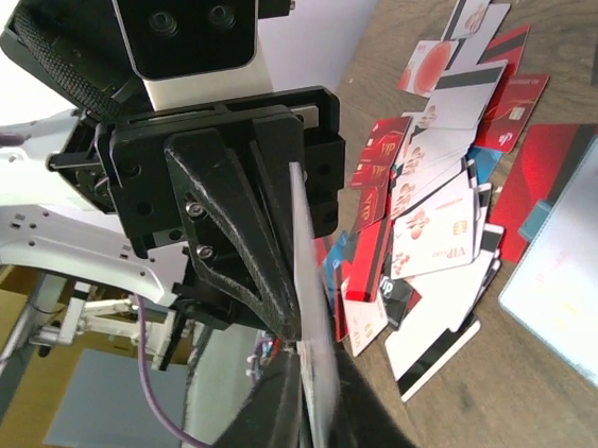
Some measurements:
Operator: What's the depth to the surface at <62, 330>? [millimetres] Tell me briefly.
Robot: Looking through the camera, the surface at <62, 330> is about 895 millimetres away.
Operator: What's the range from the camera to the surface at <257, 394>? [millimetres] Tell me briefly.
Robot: The distance from the camera to the surface at <257, 394> is 71 millimetres.
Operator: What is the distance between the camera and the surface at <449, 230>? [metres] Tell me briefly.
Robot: Measured from the camera, the surface at <449, 230> is 0.293 metres away.
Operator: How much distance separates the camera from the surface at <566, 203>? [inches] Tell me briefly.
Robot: Relative to the camera, the surface at <566, 203> sits at a depth of 7.7 inches.
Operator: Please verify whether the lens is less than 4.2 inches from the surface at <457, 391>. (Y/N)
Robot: N.
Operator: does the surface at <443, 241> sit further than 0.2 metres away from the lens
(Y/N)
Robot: Y.
